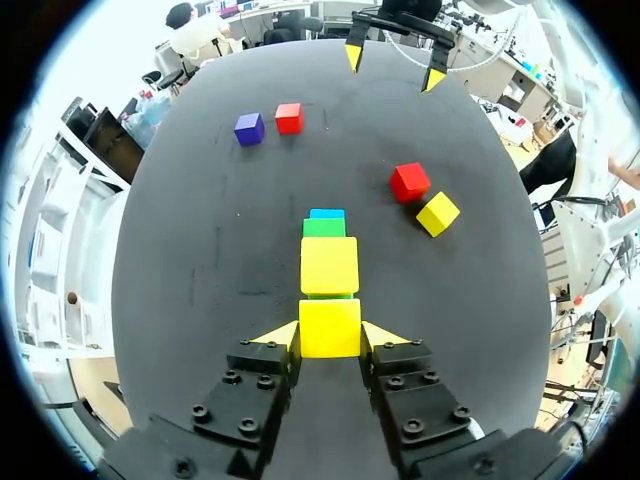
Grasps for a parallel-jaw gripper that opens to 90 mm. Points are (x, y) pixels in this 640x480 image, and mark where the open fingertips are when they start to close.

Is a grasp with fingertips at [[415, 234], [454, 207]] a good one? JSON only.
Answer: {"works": true}

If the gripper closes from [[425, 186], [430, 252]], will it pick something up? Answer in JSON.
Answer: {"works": false, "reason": "blocked"}

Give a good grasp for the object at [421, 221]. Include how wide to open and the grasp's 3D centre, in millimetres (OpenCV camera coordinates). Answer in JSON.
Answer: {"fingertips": [[426, 249], [437, 189]], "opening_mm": 78, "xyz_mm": [114, -31, 211]}

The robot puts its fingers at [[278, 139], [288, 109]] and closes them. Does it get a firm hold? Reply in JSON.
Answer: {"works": true}

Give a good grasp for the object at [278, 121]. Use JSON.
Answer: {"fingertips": [[272, 124], [310, 121]]}

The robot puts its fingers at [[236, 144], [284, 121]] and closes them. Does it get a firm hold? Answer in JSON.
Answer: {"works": false, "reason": "blocked"}

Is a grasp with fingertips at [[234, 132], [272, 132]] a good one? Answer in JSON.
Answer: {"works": true}

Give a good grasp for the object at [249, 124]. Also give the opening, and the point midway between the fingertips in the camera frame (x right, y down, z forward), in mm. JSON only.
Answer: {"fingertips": [[234, 136], [269, 130]], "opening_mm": 53, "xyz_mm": [-107, -153, 245]}

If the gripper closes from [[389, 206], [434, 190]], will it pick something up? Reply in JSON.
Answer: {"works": false, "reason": "blocked"}

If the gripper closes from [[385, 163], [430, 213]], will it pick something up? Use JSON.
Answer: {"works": false, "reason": "blocked"}

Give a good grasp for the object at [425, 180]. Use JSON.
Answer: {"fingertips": [[379, 198], [432, 178]]}

